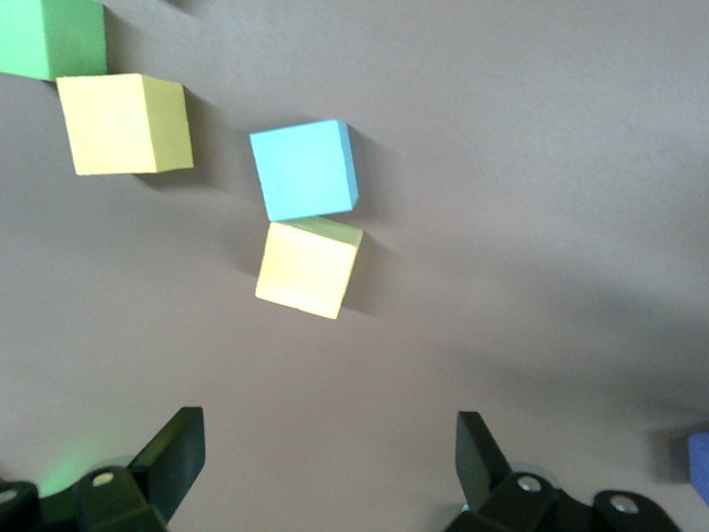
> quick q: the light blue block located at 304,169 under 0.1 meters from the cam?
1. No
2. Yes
1
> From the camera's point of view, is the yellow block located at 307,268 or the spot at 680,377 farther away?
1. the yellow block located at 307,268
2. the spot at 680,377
2
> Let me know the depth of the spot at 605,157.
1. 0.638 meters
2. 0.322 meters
2
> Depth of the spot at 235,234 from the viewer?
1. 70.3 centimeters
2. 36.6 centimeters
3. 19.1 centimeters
2
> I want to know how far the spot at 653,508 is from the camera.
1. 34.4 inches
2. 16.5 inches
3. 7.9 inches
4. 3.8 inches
4
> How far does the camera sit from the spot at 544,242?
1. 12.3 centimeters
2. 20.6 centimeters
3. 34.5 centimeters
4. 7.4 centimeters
3
